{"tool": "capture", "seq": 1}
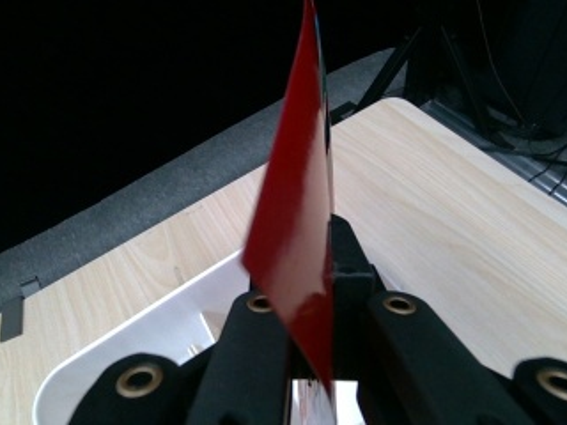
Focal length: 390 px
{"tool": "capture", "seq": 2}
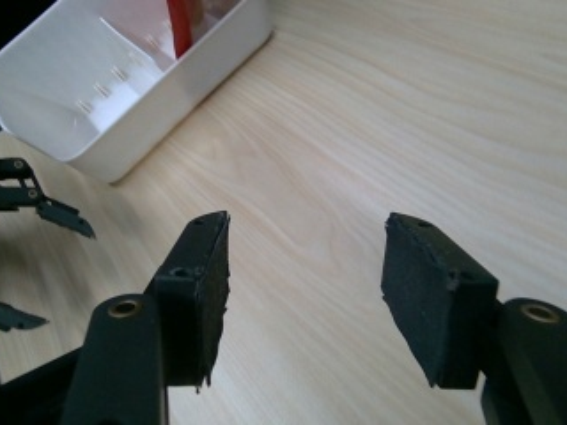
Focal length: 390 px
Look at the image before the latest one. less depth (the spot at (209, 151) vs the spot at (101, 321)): The spot at (101, 321).
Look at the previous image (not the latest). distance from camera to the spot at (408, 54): 48 inches.
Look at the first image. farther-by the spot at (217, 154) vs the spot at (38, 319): 39 inches.
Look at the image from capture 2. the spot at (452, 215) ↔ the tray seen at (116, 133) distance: 10 inches.
